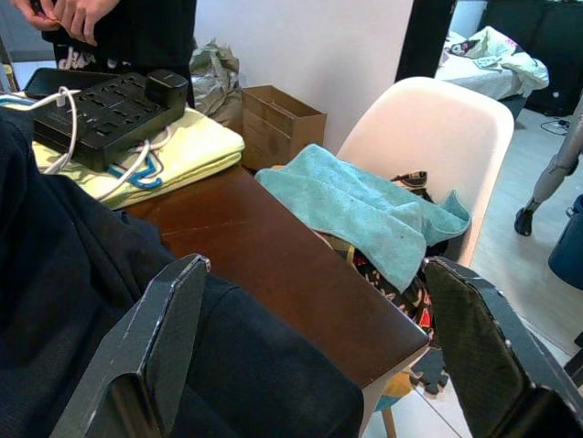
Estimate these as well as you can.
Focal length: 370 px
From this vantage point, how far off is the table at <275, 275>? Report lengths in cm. Around 33.5 cm.
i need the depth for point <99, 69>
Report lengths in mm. It's about 784 mm away.
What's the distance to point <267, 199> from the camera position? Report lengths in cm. It's 44.0 cm away.
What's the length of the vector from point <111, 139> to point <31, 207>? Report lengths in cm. approx 22.5 cm
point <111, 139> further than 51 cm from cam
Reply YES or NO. NO
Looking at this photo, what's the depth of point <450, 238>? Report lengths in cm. Its depth is about 58.9 cm.
